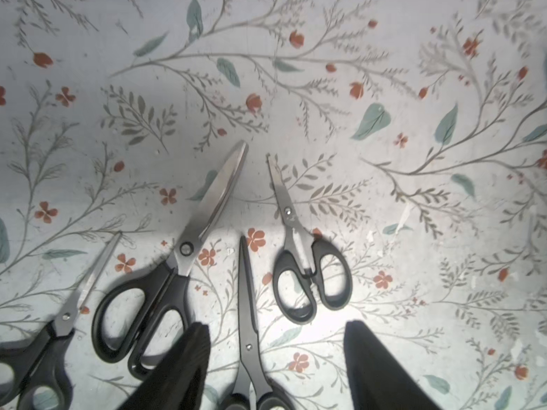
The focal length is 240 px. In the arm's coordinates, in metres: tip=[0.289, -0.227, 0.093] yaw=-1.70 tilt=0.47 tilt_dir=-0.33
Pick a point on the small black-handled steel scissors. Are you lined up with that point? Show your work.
Small black-handled steel scissors: pixel (35, 362)
Spot straight below the gripper: (263, 270)
Error right in the picture ≈ -0.154 m
Error up in the picture ≈ -0.053 m
Picture right, in the arm's axes = (cos(yaw), sin(yaw)) = (cos(-1.70), sin(-1.70)) = (-0.129, -0.992)
Picture up, in the arm's axes = (-sin(yaw), cos(yaw)) = (0.992, -0.129)
Move = error right × picture right + error up × picture up = -0.154 × (-0.129, -0.992) + (-0.053) × (0.992, -0.129) = (-0.033, 0.160) m
New position = tip + move = (0.289, -0.227) + (-0.033, 0.160) = (0.256, -0.067) m
Distance to move = √((-0.033)² + 0.160²) = 0.163 m
Lined up (within 0.02 m)? 0.163 ≥ 0.02, so no
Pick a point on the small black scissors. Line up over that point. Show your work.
Small black scissors: pixel (249, 364)
Spot straight below the gripper: (263, 270)
Error right in the picture ≈ -0.010 m
Error up in the picture ≈ -0.066 m
Picture right, in the arm's axes = (cos(yaw), sin(yaw)) = (cos(-1.70), sin(-1.70)) = (-0.129, -0.992)
Picture up, in the arm's axes = (-sin(yaw), cos(yaw)) = (0.992, -0.129)
Move = error right × picture right + error up × picture up = -0.010 × (-0.129, -0.992) + (-0.066) × (0.992, -0.129) = (-0.064, 0.018) m
New position = tip + move = (0.289, -0.227) + (-0.064, 0.018) = (0.225, -0.209) m
Distance to move = √((-0.064)² + 0.018²) = 0.066 m
Already lined up (within 0.02 m)? 0.066 ≥ 0.02, so no
